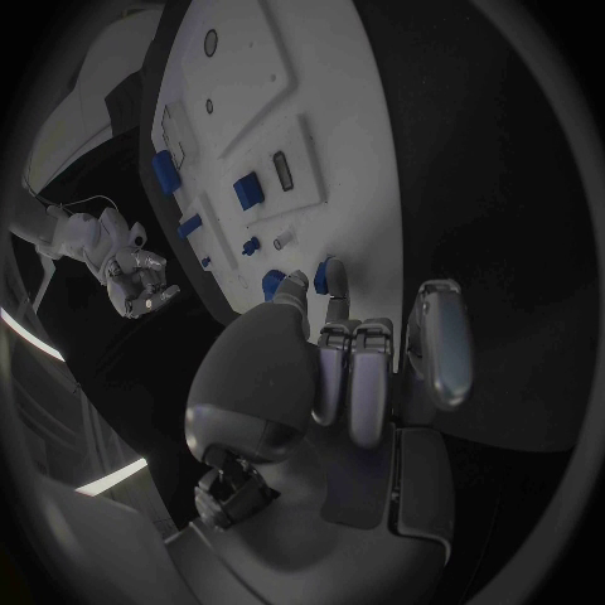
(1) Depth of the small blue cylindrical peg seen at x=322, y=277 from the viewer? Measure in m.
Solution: 0.136
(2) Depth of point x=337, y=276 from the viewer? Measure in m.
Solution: 0.128
